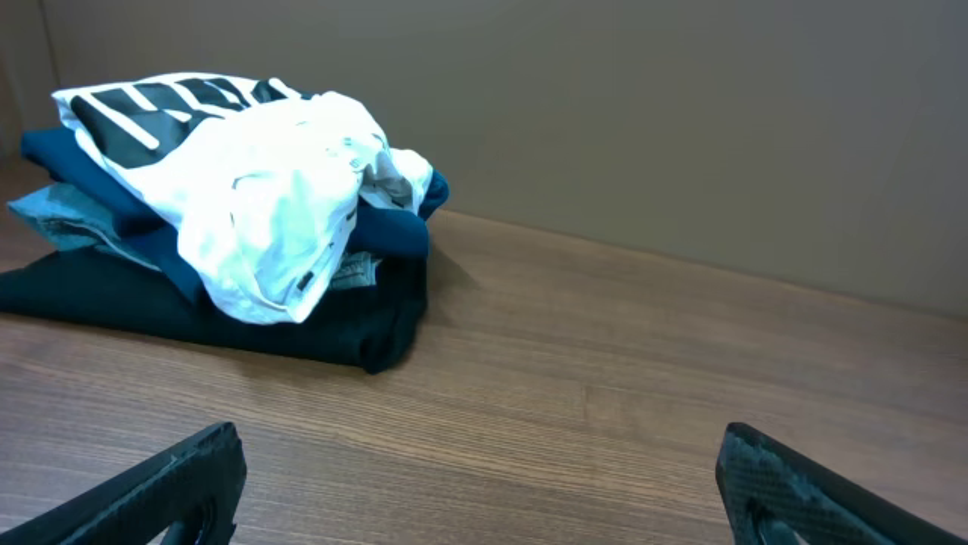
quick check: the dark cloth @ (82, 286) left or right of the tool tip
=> left
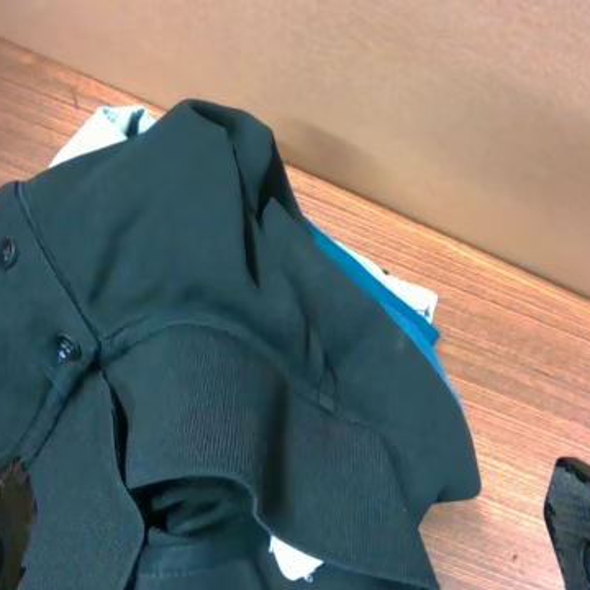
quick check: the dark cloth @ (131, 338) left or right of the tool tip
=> left
